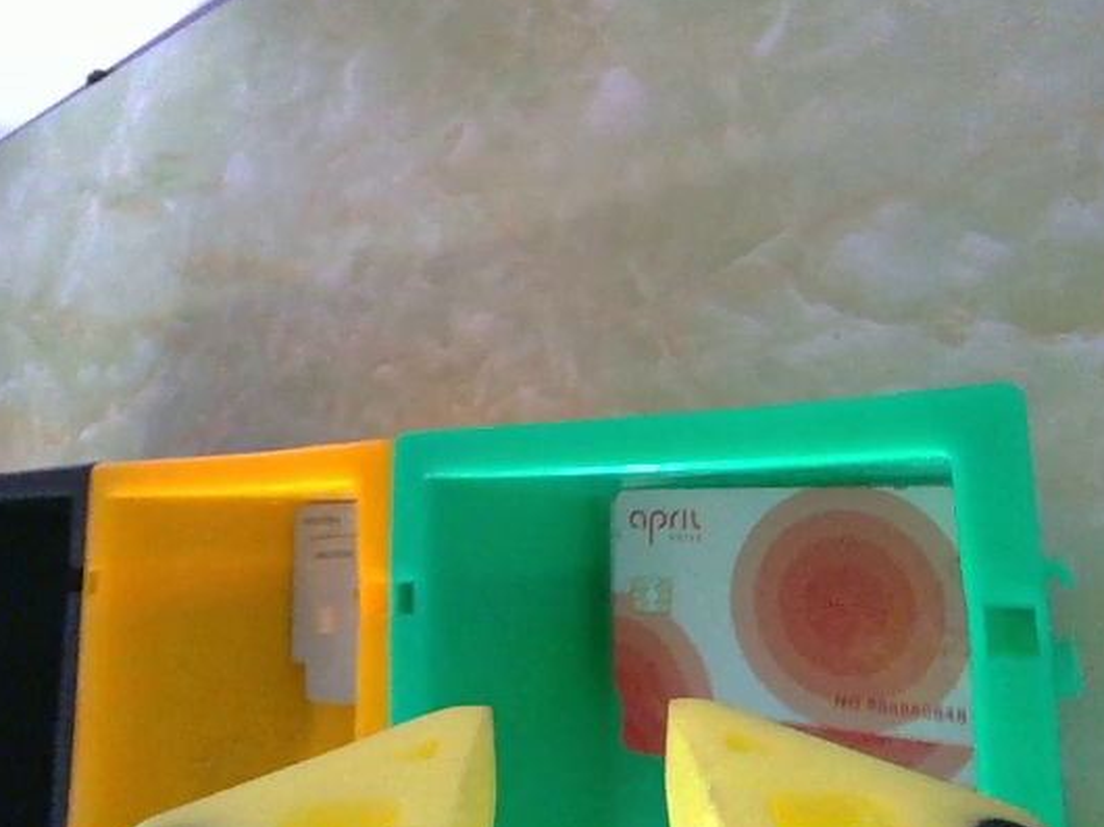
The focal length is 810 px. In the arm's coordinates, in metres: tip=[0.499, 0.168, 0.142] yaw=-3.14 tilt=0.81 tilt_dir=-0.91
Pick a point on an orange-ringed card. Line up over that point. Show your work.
Orange-ringed card: at (809, 621)
Spot straight below the gripper: (841, 650)
Error right in the image: about -0.007 m
Error up in the image: about 0.007 m
Image right, in the arm's axes = (cos(yaw), sin(yaw)) = (cos(-3.14), sin(-3.14)) = (-1.000, -0.002)
Image up, in the arm's axes = (-sin(yaw), cos(yaw)) = (0.002, -1.000)
Move = error right * image right + error up * image up = -0.007 * (-1.000, -0.002) + 0.007 * (0.002, -1.000) = (0.007, -0.007) m
New position = tip + move = (0.499, 0.168) + (0.007, -0.007) = (0.506, 0.161) m
Distance to move = sqrt(0.007^2 + (-0.007)^2) = 0.010 m
Lined up to begin with (within 0.02 m)? 0.010 < 0.02, so yes
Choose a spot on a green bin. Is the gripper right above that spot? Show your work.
Green bin: at (707, 444)
Spot straight below the gripper: (841, 650)
Error right in the image: about -0.003 m
Error up in the image: about 0.040 m
Image right, in the arm's axes = (cos(yaw), sin(yaw)) = (cos(-3.14), sin(-3.14)) = (-1.000, -0.002)
Image up, in the arm's axes = (-sin(yaw), cos(yaw)) = (0.002, -1.000)
Move = error right * image right + error up * image up = -0.003 * (-1.000, -0.002) + 0.040 * (0.002, -1.000) = (0.003, -0.040) m
New position = tip + move = (0.499, 0.168) + (0.003, -0.040) = (0.502, 0.128) m
Distance to move = sqrt(0.003^2 + (-0.040)^2) = 0.040 m
Lined up (within 0.02 m)? 0.040 >= 0.02, so no
